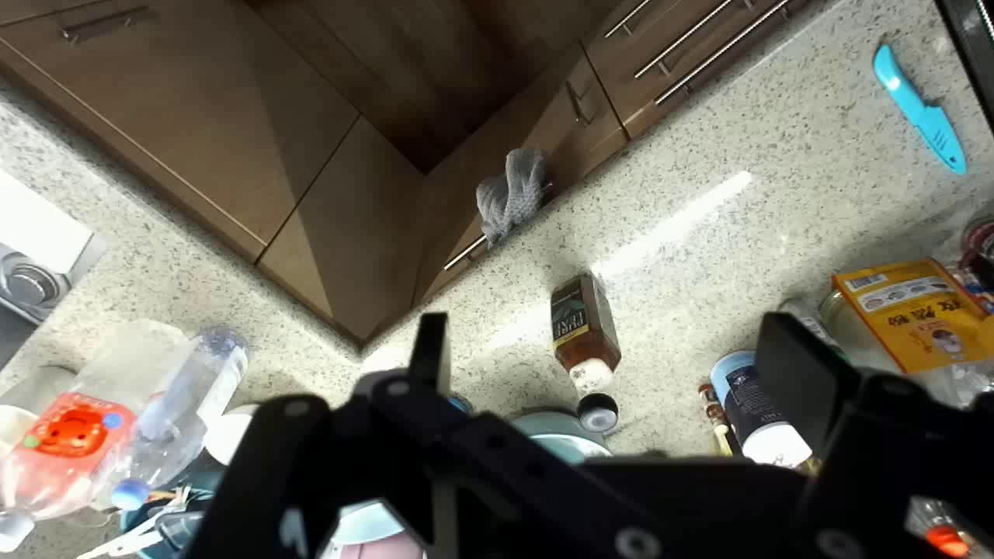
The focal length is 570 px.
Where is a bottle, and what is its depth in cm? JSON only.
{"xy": [60, 463], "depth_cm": 60.2}
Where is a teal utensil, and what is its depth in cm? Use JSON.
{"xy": [929, 119], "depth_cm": 60.4}
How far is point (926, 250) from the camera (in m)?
0.70
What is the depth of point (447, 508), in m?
0.10
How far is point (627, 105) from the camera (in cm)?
76.2
